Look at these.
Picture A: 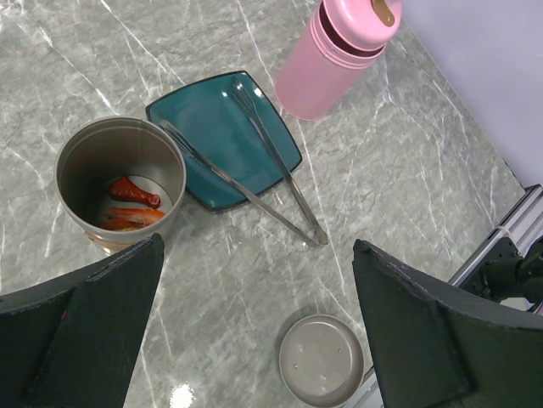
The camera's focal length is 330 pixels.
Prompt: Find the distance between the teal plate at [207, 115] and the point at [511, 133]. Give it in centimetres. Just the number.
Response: 65.8

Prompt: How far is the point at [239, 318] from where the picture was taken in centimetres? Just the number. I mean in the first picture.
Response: 43.0

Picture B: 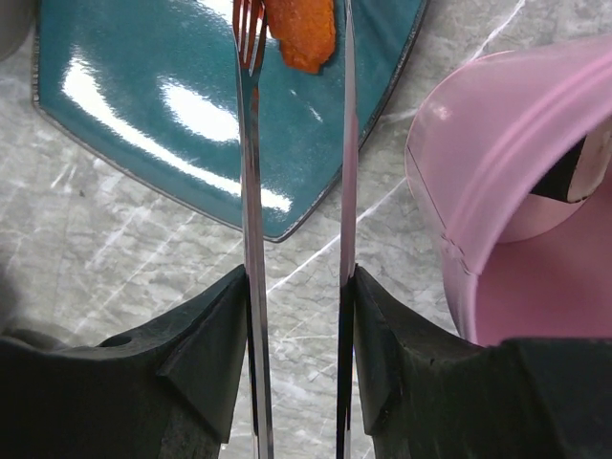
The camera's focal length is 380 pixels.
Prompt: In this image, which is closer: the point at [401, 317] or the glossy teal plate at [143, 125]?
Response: point at [401, 317]

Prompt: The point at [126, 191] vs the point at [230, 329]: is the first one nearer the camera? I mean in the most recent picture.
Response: No.

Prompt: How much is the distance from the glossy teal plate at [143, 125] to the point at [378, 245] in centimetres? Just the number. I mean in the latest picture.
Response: 15.8

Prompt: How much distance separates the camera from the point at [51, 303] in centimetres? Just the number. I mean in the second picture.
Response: 30.1

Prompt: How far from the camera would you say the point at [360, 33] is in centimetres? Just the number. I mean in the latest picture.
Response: 18.2

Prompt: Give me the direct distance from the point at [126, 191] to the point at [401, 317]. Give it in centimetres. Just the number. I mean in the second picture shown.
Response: 22.4

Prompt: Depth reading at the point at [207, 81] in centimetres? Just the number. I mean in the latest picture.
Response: 20.5

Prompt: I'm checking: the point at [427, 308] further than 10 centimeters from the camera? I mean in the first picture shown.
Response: No.

